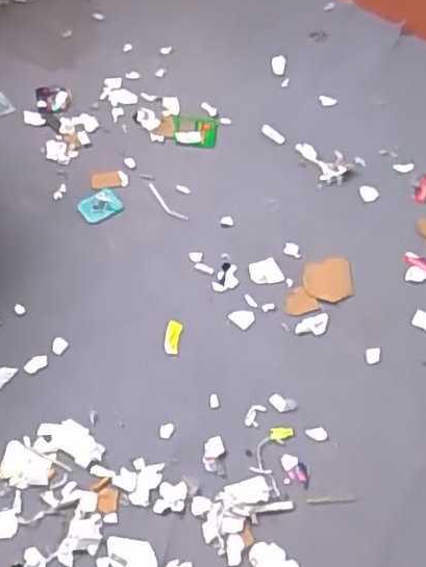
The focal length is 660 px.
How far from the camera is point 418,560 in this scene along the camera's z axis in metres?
1.328

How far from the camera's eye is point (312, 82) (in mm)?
1963

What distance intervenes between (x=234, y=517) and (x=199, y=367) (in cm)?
33.7

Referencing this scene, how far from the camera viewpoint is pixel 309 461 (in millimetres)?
1434

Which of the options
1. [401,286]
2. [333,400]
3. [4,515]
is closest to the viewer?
[4,515]

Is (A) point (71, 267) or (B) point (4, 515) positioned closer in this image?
(B) point (4, 515)

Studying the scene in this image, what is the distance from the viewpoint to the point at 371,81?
6.454 feet

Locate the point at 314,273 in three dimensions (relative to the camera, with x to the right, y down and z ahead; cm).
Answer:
(24.2, -2.5, 165.2)

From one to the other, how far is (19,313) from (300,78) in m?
1.066

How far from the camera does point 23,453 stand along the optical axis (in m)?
1.364

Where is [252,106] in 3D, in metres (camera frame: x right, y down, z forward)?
(0.108, -0.500, 1.890)

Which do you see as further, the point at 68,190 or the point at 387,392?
the point at 68,190

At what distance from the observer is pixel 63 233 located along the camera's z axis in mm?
1648

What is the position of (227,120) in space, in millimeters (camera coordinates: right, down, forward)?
(38, -457, 1861)

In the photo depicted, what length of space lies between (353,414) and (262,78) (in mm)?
1016

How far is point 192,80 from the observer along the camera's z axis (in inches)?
75.56

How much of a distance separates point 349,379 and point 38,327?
2.378ft

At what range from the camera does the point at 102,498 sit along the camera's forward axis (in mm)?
1348

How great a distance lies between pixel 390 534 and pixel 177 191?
93.8 cm

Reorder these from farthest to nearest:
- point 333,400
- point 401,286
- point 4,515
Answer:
1. point 401,286
2. point 333,400
3. point 4,515

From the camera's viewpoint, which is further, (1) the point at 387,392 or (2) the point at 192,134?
(2) the point at 192,134

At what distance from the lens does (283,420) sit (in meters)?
1.468

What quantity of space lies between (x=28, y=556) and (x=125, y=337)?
0.516m
